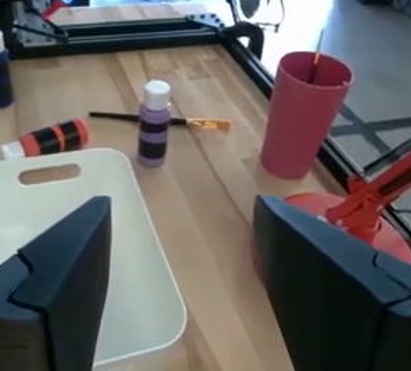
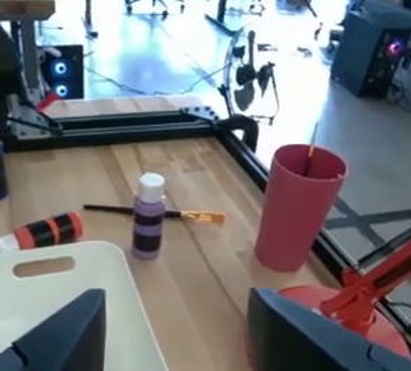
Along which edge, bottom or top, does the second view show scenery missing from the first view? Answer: top
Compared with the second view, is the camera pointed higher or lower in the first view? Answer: lower
